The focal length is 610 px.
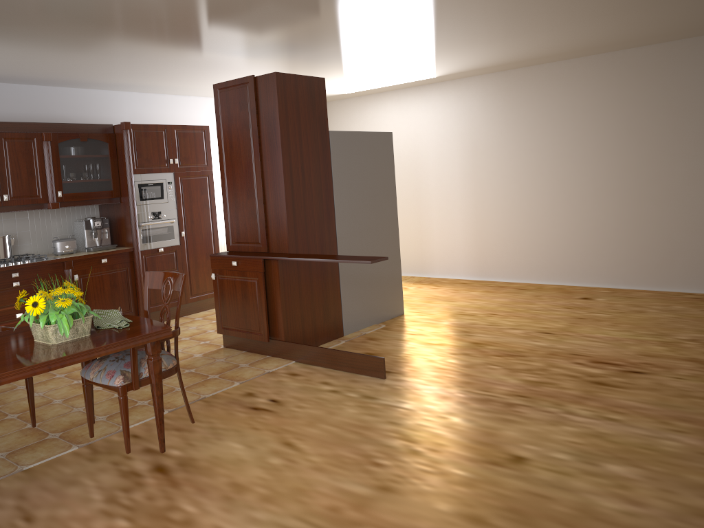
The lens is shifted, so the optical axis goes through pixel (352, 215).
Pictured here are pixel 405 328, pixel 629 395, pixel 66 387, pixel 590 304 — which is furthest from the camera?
pixel 590 304

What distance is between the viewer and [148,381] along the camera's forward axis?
9.14ft

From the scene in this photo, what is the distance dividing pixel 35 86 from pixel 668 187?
6258 millimetres

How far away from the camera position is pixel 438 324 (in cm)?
539

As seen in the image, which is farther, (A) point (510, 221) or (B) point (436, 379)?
(A) point (510, 221)

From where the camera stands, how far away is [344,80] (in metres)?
6.84

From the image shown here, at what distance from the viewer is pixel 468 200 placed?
743 cm

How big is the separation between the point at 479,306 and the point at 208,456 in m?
3.52

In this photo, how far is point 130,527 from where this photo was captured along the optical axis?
248 cm

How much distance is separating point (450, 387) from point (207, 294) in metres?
3.61

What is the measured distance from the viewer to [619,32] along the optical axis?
17.4 feet

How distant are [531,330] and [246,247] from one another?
8.01 ft

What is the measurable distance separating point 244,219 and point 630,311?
3476mm

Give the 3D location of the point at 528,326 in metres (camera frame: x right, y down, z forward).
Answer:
(1.49, 0.94, 5.14)

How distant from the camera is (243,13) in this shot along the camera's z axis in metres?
3.89

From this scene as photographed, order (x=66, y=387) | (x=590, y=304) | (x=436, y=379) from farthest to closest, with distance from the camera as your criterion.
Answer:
1. (x=590, y=304)
2. (x=66, y=387)
3. (x=436, y=379)

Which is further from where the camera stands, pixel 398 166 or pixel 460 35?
pixel 398 166

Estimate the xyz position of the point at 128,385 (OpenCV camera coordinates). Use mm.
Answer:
(-995, 758, 2711)

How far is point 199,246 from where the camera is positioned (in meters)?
6.59

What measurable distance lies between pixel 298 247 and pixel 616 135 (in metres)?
3.66

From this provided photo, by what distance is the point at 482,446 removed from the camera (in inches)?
117

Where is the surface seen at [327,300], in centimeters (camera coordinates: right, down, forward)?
(-20, 70, 504)

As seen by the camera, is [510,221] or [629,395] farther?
[510,221]
